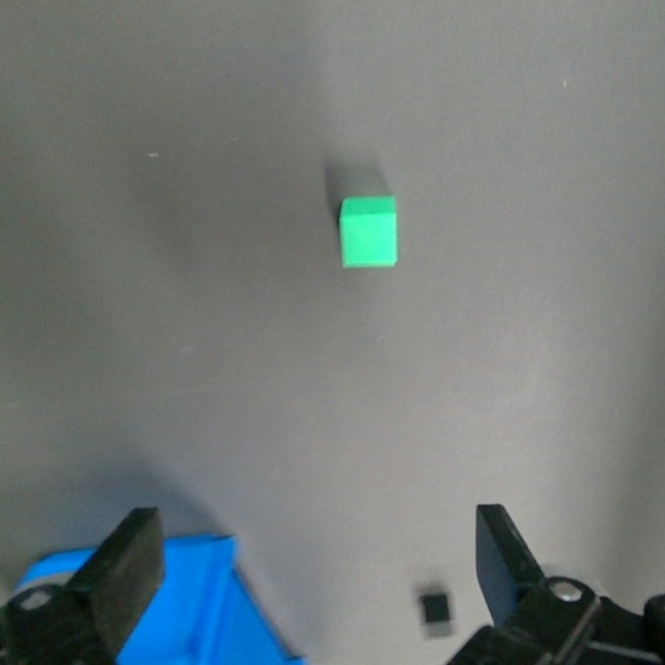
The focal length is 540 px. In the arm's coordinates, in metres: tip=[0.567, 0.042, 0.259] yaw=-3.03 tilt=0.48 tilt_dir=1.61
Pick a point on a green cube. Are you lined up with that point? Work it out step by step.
Green cube: pixel (367, 220)
Going straight down, the gripper lands at: (350, 246)
Gap right in the picture ≈ 0.012 m
Gap up in the picture ≈ 0.018 m
Picture right, in the arm's axes = (cos(yaw), sin(yaw)) = (cos(-3.03), sin(-3.03)) = (-0.994, -0.111)
Picture up, in the arm's axes = (-sin(yaw), cos(yaw)) = (0.111, -0.994)
Move = gap right * picture right + gap up * picture up = 0.012 * (-0.994, -0.111) + 0.018 * (0.111, -0.994) = (-0.010, -0.019) m
Goal = tip + move = (0.567, 0.042) + (-0.010, -0.019) = (0.557, 0.023) m
Distance to move = sqrt((-0.010)^2 + (-0.019)^2) = 0.021 m
Lined up (within 0.02 m)? 0.021 >= 0.02, so no
